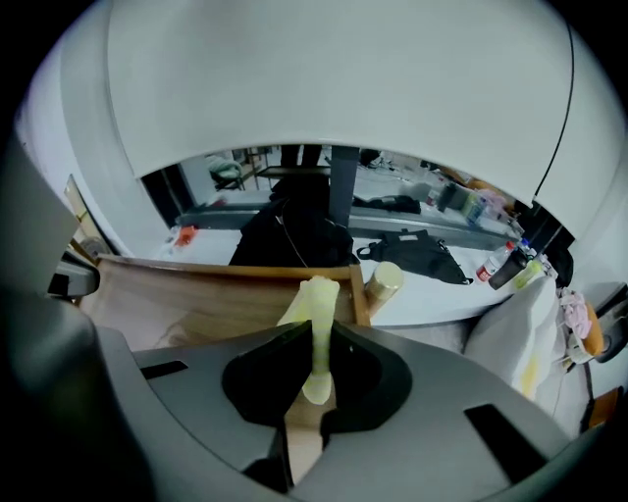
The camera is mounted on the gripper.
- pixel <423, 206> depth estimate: 80.1 cm.
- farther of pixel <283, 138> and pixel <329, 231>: Pixel <329, 231>.
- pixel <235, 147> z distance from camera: 31.0 cm.
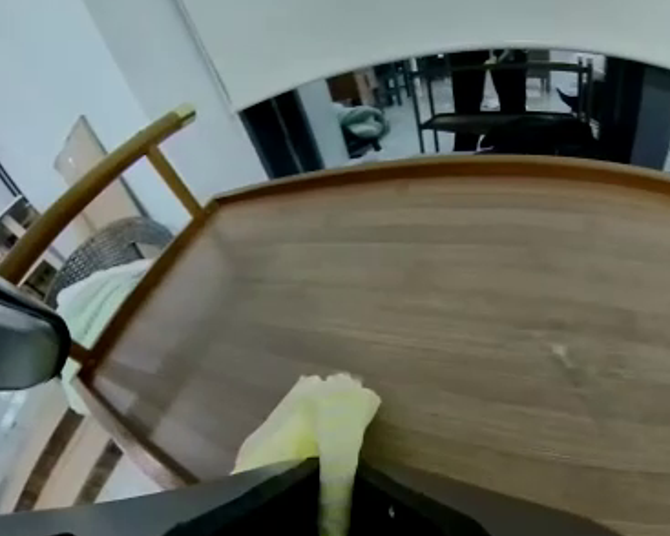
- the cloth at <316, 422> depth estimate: 10.2 cm.
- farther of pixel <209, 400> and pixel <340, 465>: Pixel <209, 400>.
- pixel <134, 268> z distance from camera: 70.8 cm.
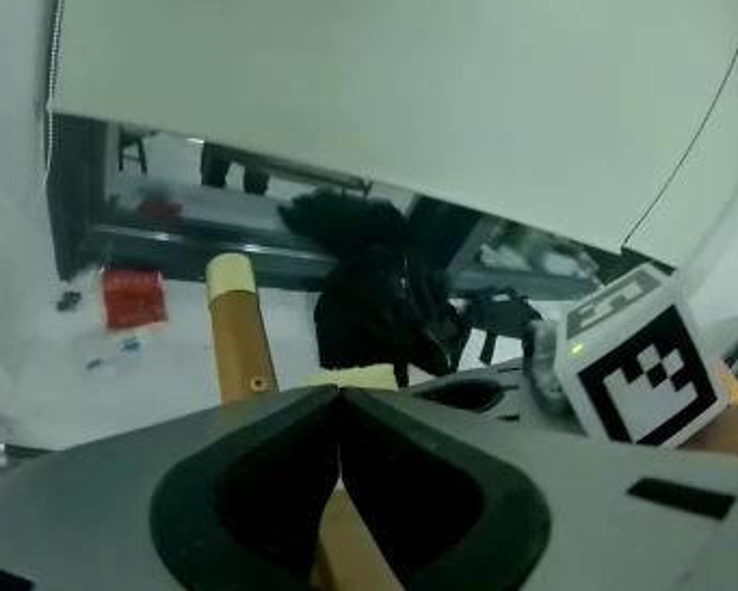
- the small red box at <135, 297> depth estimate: 54.3 cm.
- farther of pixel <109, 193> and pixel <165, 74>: Pixel <109, 193>.
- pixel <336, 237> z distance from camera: 89.0 cm.
